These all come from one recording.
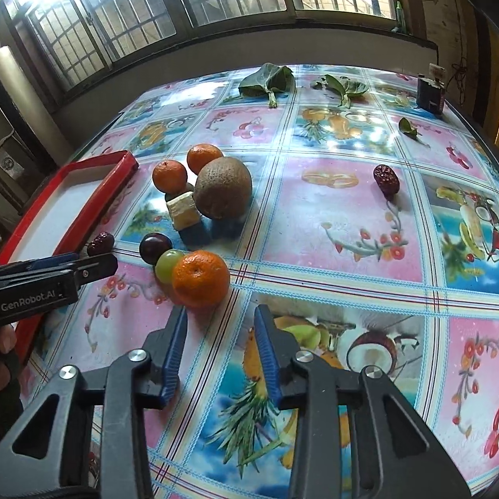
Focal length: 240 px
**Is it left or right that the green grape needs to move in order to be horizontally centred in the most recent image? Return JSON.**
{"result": "right"}

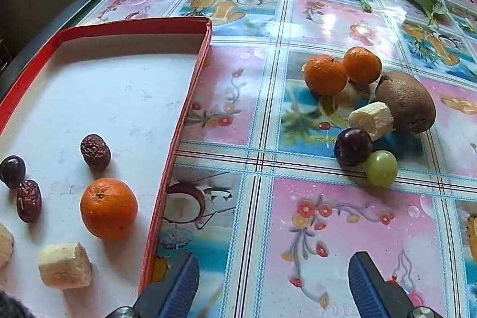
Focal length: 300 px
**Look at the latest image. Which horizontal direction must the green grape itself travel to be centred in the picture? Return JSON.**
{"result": "left"}

